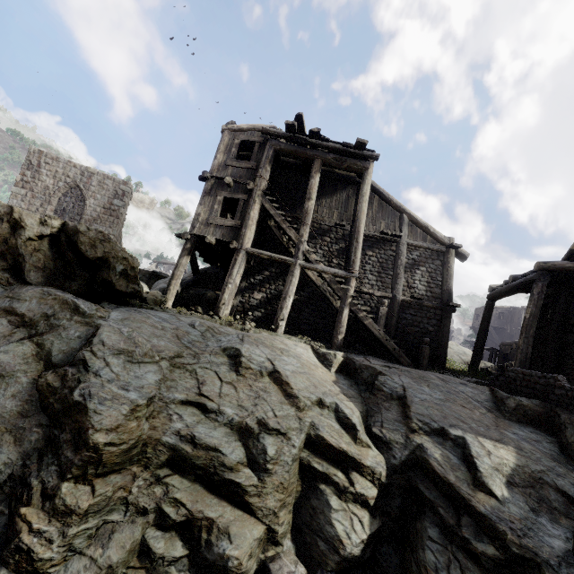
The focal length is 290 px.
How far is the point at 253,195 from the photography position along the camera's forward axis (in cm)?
1226

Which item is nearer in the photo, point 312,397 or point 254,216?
point 312,397

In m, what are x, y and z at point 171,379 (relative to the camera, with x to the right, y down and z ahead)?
(-2.50, 2.01, 6.21)

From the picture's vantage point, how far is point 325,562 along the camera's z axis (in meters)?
5.65

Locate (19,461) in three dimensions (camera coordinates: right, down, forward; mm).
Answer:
(-4435, 2889, 4754)

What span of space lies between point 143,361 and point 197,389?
127cm

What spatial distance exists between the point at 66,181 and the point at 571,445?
2705cm

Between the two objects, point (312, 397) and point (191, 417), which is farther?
point (312, 397)

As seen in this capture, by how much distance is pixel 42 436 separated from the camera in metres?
4.98

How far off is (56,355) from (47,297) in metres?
1.56

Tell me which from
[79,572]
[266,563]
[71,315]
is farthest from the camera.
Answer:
[71,315]

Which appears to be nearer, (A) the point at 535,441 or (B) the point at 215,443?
(B) the point at 215,443

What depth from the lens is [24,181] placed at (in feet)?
60.4

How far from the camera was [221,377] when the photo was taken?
263 inches

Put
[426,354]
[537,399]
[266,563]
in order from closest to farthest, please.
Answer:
[266,563]
[537,399]
[426,354]

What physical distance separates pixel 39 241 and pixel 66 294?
81.3 inches

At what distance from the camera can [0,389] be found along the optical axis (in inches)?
210

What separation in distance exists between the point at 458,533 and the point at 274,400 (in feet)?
14.3

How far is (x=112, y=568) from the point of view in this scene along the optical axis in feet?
14.4

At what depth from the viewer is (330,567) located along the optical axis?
5.59m

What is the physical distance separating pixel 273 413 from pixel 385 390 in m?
3.99

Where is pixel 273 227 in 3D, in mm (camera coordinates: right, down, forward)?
(-642, -2943, 14164)

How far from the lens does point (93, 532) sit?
4492mm
